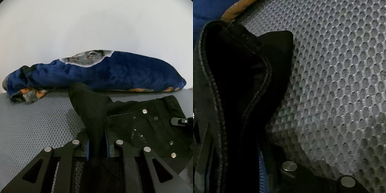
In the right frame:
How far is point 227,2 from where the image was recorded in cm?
18.6

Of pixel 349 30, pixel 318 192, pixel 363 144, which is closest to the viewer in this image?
pixel 318 192

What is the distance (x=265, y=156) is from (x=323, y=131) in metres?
0.041

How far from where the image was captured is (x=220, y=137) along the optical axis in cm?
8.7

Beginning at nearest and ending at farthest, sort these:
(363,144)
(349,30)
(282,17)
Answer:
1. (363,144)
2. (349,30)
3. (282,17)

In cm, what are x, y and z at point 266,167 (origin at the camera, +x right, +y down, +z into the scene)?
(-0.9, 3.1, 8.2)

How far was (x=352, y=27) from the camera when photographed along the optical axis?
117 millimetres

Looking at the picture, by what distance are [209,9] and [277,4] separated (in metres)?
0.080

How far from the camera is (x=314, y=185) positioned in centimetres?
7.5

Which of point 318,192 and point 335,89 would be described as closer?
point 318,192

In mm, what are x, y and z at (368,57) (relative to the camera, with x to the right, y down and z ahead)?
(46, -21, 105)

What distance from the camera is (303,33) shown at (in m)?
0.145

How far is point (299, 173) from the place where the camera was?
0.081 m

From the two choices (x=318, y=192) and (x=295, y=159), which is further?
(x=295, y=159)

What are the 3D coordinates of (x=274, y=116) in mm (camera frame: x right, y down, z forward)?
(-11, 15, 143)

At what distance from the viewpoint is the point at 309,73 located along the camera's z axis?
0.133 metres

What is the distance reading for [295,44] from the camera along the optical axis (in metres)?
0.149

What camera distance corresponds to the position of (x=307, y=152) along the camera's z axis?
0.386ft

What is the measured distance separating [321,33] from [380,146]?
8.4cm

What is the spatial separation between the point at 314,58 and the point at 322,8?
40mm

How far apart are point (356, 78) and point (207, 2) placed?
17.3 cm

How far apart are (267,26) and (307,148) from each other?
0.120 m

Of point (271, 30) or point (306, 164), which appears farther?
point (271, 30)
